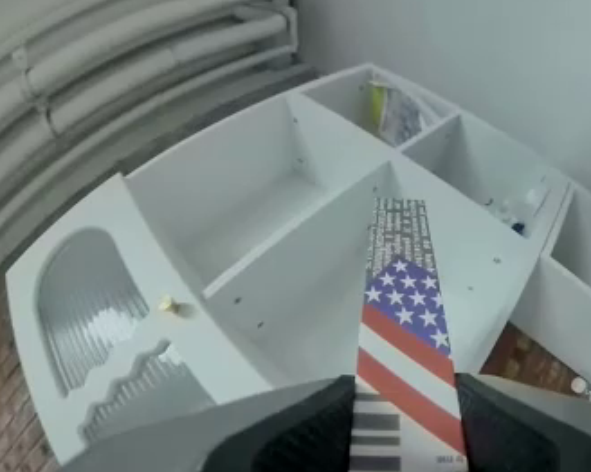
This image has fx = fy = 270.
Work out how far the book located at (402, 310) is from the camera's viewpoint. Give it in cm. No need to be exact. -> It's roughly 10 centimeters from the lens.
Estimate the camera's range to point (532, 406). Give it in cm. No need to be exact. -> Its depth is about 5 centimeters.
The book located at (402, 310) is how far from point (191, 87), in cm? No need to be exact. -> approx 127 centimeters
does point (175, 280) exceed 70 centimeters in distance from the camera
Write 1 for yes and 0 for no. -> 0
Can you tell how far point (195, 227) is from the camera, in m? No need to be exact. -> Estimated at 0.70 meters.
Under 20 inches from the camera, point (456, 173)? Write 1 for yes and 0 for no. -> 0
